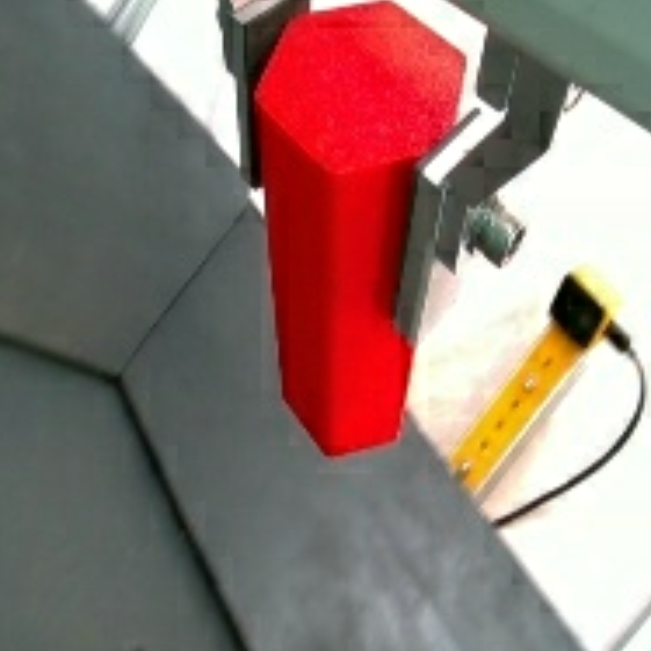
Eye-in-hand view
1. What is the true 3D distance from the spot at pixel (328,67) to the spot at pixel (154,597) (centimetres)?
27.5 cm.
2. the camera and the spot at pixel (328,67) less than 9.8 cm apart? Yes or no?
No.
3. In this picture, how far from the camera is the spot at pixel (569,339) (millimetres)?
478 mm.
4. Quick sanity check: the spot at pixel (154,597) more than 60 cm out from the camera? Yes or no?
No.
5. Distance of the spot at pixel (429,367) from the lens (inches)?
22.6 in.
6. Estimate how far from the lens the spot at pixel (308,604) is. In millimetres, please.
365 mm.
